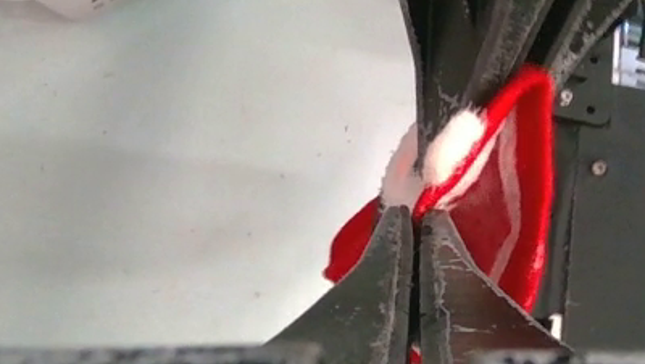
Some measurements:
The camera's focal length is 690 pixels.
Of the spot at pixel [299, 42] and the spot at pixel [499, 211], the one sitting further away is the spot at pixel [299, 42].
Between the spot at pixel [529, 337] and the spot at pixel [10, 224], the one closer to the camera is the spot at pixel [529, 337].
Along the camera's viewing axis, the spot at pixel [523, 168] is fourteen centimetres out.
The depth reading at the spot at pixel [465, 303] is nine centimetres.
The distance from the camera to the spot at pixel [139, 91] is forty-six centimetres.
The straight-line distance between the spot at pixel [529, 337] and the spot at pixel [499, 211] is seven centimetres.
